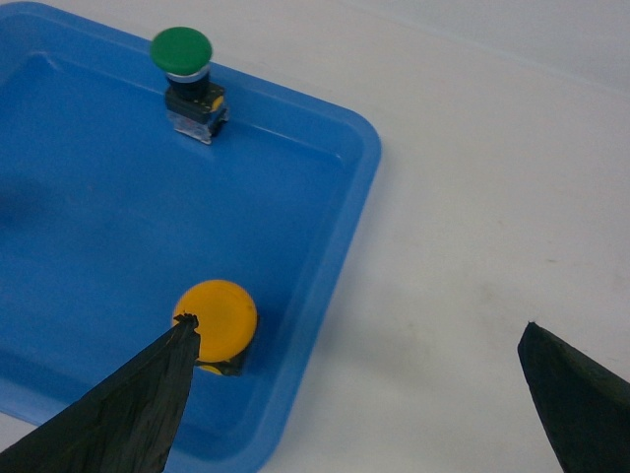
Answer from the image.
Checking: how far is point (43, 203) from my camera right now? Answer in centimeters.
~27.6 cm
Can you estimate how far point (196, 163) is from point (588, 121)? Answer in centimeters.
~35.0 cm
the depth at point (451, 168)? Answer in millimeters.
~324 mm
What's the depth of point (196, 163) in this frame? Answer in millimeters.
~300 mm
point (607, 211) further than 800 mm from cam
No
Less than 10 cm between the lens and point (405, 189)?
No
